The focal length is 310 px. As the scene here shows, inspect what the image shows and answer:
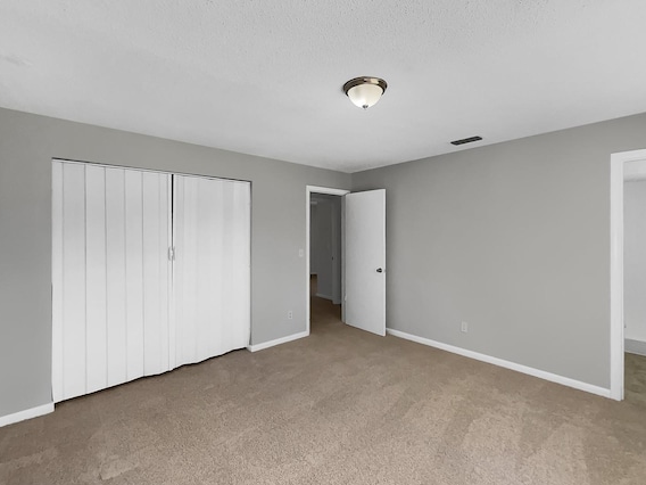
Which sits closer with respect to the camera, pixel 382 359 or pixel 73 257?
pixel 73 257

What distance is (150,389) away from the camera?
2943 mm

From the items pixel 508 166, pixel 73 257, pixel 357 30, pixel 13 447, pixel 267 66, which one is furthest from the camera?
pixel 508 166

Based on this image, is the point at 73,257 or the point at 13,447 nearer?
the point at 13,447

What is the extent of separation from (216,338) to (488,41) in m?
3.65

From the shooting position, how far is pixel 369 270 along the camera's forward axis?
4.56 meters

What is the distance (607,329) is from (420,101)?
255 centimetres

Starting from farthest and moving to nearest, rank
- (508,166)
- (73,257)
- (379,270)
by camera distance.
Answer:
(379,270), (508,166), (73,257)

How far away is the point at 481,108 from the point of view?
2386mm

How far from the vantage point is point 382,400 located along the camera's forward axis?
272cm

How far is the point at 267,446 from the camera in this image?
2142 mm

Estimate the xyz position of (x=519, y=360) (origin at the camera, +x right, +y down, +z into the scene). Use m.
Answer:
(2.05, 1.22, 3.24)

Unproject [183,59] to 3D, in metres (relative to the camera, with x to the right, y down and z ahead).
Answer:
(-0.77, -1.01, 1.72)

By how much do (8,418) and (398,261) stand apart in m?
4.07

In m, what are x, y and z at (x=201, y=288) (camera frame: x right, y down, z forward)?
(-1.35, 0.51, 3.55)

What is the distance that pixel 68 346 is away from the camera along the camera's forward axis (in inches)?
108

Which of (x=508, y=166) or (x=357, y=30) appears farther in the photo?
(x=508, y=166)

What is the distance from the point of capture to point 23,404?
2487 millimetres

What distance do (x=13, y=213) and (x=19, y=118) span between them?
73 centimetres

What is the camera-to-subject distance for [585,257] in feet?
9.19

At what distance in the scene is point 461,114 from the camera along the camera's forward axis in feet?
8.21

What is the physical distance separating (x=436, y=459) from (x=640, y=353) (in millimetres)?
3471

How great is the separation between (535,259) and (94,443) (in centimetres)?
399
